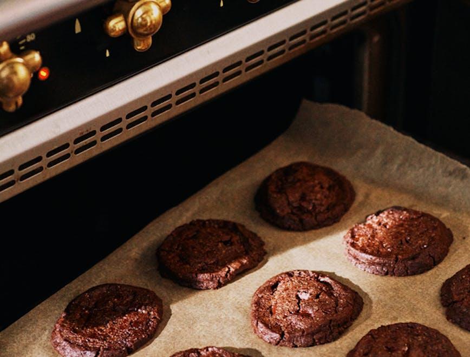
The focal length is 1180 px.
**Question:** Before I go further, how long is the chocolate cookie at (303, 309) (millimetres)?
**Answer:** Estimated 78 mm.

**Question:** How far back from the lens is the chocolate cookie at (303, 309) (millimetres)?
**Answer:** Somewhere near 824 mm.

